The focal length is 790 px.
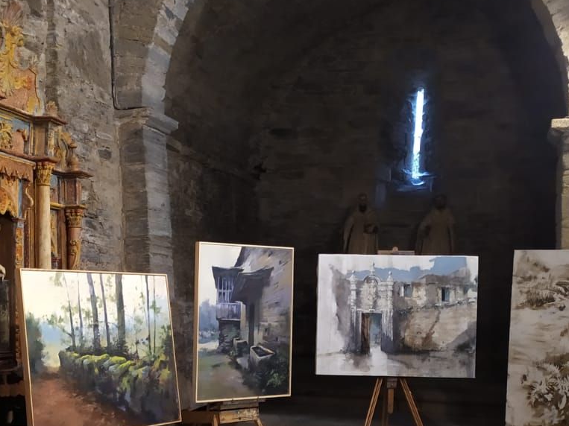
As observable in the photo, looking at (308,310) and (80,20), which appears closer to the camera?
(80,20)

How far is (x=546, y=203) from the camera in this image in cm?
799

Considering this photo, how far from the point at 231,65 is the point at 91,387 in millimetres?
4316

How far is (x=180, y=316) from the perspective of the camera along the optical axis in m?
6.15

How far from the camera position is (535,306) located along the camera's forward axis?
14.3 ft

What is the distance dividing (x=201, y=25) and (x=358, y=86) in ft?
9.03

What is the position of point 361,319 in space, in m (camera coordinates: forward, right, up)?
(4.66, 0.44, -0.63)

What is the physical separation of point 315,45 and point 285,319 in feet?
15.5

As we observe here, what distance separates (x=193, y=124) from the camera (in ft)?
22.3

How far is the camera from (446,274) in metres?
4.75

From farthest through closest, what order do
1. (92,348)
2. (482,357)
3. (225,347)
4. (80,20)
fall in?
(482,357), (80,20), (225,347), (92,348)

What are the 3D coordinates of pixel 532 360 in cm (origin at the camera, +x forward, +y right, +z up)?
(434, 131, -79)

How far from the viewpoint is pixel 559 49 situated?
5031 millimetres

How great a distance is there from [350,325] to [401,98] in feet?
14.5

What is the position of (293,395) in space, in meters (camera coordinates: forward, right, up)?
(7.38, 0.09, -1.72)

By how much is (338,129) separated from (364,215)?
1.15 meters

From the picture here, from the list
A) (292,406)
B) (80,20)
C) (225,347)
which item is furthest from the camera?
(292,406)

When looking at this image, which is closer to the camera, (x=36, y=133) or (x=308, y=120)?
(x=36, y=133)

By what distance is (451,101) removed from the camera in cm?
846

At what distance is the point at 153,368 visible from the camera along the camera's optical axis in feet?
12.5

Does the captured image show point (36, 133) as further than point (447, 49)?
No

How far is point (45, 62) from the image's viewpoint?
495 centimetres

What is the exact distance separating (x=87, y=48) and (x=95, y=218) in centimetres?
116
